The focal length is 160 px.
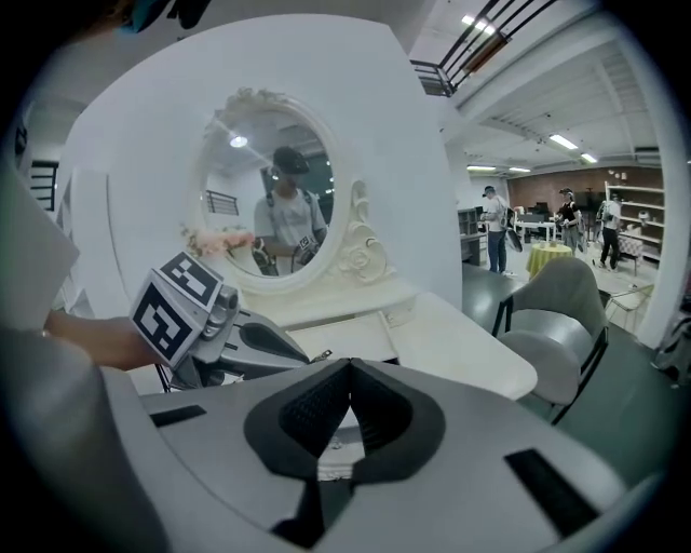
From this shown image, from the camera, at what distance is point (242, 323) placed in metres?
0.17

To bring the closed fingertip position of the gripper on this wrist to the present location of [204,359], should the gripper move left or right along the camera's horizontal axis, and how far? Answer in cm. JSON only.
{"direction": "left", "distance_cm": 11.8}

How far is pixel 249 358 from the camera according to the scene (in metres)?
0.14

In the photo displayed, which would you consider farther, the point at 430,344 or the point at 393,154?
the point at 393,154

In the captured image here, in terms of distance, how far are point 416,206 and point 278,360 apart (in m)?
0.56

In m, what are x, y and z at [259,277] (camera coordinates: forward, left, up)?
(0.507, 0.301, 0.005)

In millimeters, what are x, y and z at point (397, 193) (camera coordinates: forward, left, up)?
(480, -154, 272)

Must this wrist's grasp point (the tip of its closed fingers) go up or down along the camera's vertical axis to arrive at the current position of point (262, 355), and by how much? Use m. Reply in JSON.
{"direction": "down", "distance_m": 0.027}

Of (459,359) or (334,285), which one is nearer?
(459,359)

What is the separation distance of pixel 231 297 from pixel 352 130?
560 mm

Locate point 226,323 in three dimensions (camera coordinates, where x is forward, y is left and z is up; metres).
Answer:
(0.144, 0.129, -0.047)

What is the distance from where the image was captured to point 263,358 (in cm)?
14.7

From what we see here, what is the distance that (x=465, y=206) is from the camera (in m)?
3.49

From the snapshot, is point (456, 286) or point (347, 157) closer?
point (347, 157)

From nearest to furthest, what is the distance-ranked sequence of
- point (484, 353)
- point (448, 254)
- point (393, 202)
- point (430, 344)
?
point (484, 353)
point (430, 344)
point (393, 202)
point (448, 254)

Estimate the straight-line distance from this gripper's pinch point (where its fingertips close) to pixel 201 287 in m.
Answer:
0.14

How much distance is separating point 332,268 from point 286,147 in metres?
0.44

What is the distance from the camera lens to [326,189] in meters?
0.47

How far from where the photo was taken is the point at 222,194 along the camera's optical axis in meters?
0.47

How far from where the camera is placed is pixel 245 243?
20.27 inches

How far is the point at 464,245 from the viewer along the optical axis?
3.73m

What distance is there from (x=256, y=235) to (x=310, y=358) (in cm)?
46.5

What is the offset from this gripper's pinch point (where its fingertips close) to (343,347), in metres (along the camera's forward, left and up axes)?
(0.192, 0.004, -0.078)

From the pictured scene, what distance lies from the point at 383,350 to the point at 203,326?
253 millimetres

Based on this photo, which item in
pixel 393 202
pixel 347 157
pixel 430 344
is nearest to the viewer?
pixel 430 344

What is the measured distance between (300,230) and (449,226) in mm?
531

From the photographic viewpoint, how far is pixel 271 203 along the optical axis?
50.9 cm
